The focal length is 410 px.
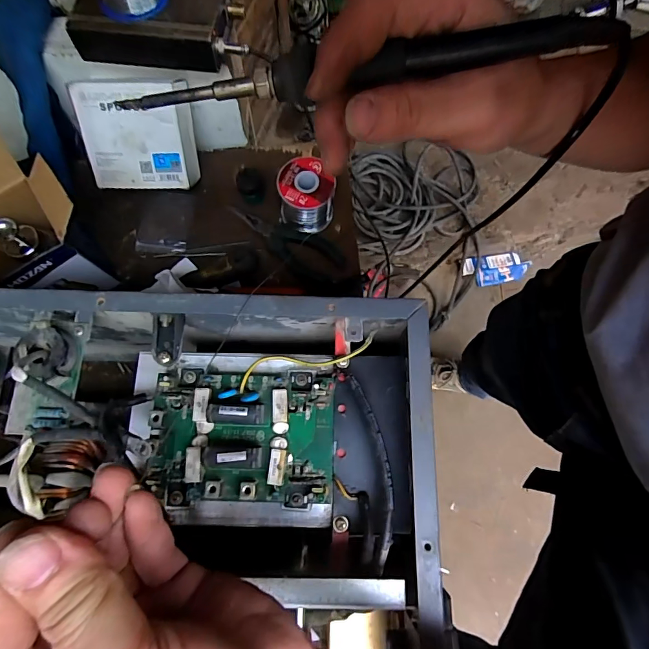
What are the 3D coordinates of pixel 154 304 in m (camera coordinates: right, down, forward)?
(-0.109, -0.013, 0.260)

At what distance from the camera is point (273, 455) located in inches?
10.38

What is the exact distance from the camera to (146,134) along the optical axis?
0.409 metres

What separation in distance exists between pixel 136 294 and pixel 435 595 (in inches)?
9.77

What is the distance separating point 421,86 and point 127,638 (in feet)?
0.745

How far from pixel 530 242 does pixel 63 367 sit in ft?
4.124

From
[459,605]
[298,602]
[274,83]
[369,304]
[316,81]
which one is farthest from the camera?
[459,605]

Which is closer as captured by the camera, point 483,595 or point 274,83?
point 274,83

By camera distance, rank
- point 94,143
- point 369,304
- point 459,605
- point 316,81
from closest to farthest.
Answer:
point 316,81 → point 369,304 → point 94,143 → point 459,605

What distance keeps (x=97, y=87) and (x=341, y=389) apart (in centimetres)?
36.1

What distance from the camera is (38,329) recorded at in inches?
10.33

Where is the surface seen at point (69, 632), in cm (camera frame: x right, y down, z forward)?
(-7.3, 8.8, 11.7)

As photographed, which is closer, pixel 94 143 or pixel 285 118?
pixel 94 143

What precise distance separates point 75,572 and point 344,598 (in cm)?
14.7

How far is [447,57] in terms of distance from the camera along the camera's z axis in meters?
0.174

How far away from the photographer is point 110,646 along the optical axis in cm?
11.6

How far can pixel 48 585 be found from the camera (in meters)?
0.121

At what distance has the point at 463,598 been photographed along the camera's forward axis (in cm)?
105.9

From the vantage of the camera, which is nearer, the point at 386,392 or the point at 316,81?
the point at 316,81

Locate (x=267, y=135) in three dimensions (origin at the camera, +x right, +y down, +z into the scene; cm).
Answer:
(-16.3, -53.9, 115.8)

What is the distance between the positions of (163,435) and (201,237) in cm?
25.7

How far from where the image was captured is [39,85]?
0.401 metres

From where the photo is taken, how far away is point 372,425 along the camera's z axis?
26.4 cm
